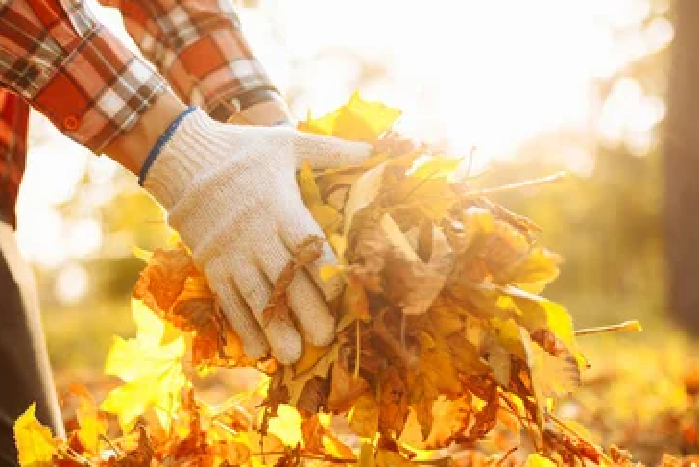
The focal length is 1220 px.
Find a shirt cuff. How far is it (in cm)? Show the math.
Pixel: (98, 91)
Edge pixels: (52, 122), (144, 60)
Size in the image = √((144 − 52)² + (122 − 60)²) = 111 px
Physical size ≈ 8.6 cm
Depth = focal length × physical size / size in the image = 1220 × 8.6 / 111 = 94.5 cm
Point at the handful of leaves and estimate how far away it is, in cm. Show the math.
Pixel: (404, 300)
Edge pixels: (158, 250), (577, 350)
Size in the image = √((577 − 158)² + (350 − 250)²) = 431 px
Physical size ≈ 31.7 cm
Depth = focal length × physical size / size in the image = 1220 × 31.7 / 431 = 89.7 cm
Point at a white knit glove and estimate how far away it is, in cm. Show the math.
Pixel: (250, 221)
Edge pixels: (200, 110), (300, 356)
Size in the image = √((300 − 200)² + (356 − 110)²) = 266 px
Physical size ≈ 20.2 cm
Depth = focal length × physical size / size in the image = 1220 × 20.2 / 266 = 92.6 cm
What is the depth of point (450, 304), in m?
0.882
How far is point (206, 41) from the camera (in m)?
1.150
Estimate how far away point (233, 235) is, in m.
0.921
